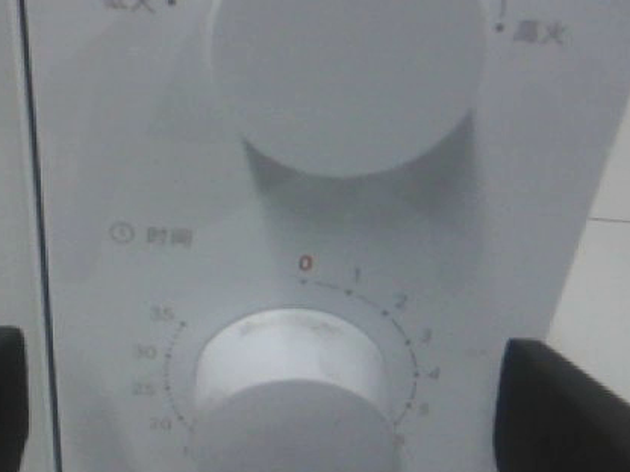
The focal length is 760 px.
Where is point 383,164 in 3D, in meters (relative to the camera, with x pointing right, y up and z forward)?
(0.010, 0.010, 0.106)

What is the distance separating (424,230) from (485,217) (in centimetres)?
1.0

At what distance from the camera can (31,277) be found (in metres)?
0.133

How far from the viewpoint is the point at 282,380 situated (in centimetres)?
12.6

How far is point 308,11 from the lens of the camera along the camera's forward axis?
0.307 feet

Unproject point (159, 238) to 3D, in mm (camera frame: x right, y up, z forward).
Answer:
(-27, 0, 129)

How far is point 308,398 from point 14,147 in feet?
0.207

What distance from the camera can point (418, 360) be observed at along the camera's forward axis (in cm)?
14.5

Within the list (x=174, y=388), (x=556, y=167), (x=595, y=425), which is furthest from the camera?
(x=174, y=388)

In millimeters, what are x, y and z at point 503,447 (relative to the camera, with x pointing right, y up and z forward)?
(30, -33, 124)

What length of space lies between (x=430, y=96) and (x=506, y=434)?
0.185 ft

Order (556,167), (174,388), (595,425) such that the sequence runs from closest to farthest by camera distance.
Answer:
(595,425)
(556,167)
(174,388)

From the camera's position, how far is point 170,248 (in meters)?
0.130

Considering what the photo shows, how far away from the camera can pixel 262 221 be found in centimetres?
12.7

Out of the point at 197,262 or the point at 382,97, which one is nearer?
the point at 382,97

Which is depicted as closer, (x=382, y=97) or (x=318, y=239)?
(x=382, y=97)

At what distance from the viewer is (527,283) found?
13.7 centimetres

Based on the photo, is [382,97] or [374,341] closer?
[382,97]

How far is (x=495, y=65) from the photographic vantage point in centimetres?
11.5

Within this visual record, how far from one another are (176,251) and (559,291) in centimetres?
6.8

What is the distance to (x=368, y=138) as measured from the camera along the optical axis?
0.339 ft

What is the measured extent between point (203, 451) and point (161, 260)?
0.111ft
